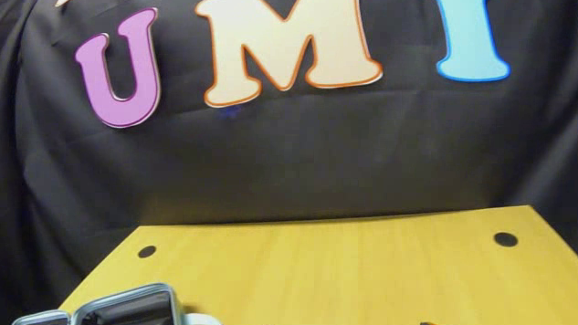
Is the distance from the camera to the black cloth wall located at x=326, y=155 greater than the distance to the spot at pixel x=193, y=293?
Yes
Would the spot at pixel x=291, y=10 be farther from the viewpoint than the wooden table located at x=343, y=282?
Yes
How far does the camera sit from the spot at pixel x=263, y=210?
Around 71.1 cm
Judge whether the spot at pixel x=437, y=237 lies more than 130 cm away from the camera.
No
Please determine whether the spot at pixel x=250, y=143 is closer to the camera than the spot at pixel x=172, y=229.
Yes
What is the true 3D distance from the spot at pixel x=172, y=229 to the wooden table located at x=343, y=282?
Around 54.5 cm
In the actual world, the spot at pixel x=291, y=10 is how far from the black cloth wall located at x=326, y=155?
Around 38.0 cm
